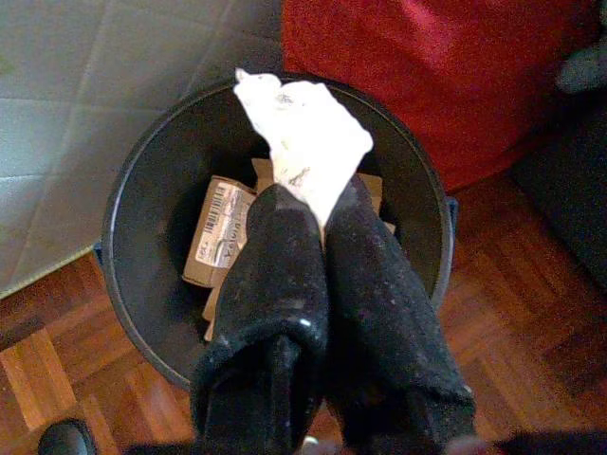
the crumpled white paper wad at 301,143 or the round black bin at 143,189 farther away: the round black bin
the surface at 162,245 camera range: 40.6 cm
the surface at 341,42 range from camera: 29.5 cm
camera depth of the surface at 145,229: 37.1 cm
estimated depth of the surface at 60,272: 59.6 cm
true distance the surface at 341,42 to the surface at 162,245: 26.6 cm
